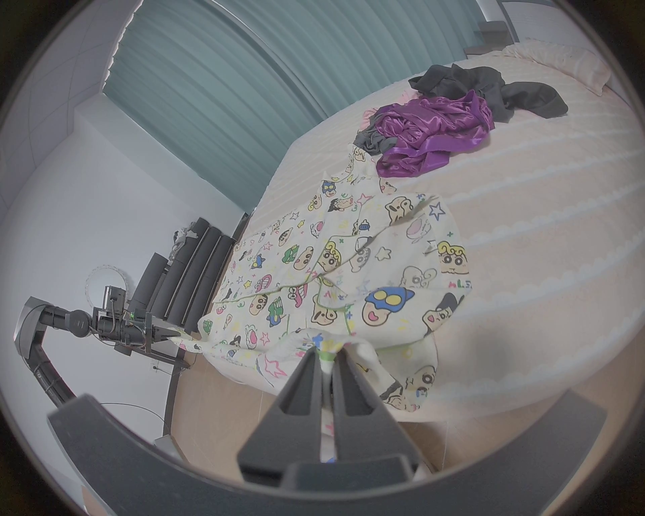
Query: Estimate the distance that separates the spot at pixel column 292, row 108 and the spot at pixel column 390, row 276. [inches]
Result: 67.4 inches.
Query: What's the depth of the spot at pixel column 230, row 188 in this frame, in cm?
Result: 199.8 centimetres.
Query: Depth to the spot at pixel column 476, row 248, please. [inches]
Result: 6.2 inches.
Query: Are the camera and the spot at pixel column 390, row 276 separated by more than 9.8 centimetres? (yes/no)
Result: Yes.
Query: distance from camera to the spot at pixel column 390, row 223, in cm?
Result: 23.5 centimetres.
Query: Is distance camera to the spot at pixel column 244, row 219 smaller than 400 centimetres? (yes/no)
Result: Yes.
